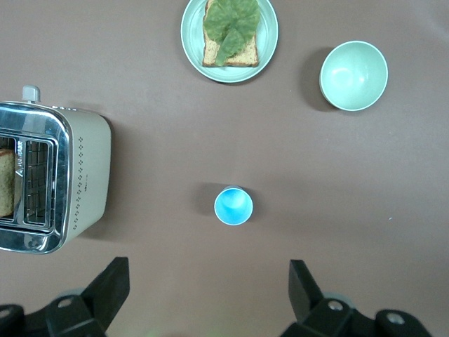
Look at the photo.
The distance separating the toaster at column 58, row 145 from the fingertips is 15.4 inches.
